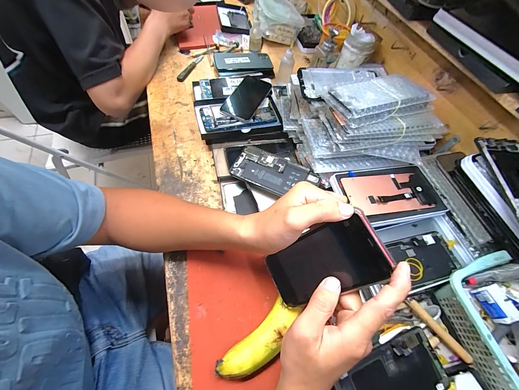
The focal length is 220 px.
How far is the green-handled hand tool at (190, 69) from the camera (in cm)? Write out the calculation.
Opposite edges: (201, 55), (177, 81)
Physical size across the line of sight ≈ 9.5 cm
Size in the image = √((201 - 177)² + (81 - 55)²) = 35 px
Depth = focal length × physical size / size in the image = 220 × 9.5 / 35 = 59.7 cm
